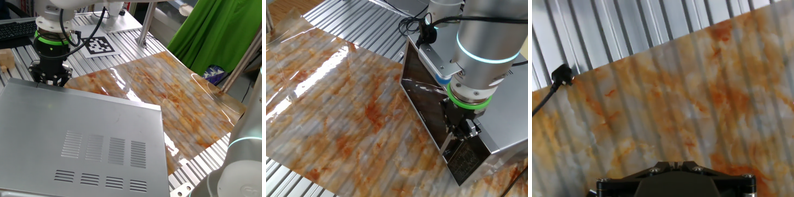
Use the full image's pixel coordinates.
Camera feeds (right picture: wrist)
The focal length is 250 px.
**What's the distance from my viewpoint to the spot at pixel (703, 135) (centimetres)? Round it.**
48

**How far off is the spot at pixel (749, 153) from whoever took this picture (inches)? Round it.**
19

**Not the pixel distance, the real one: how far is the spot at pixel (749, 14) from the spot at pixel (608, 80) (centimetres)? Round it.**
29

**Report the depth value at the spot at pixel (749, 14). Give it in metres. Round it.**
0.46

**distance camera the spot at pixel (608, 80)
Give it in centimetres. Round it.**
47

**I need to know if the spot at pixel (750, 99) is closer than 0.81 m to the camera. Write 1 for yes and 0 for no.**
1

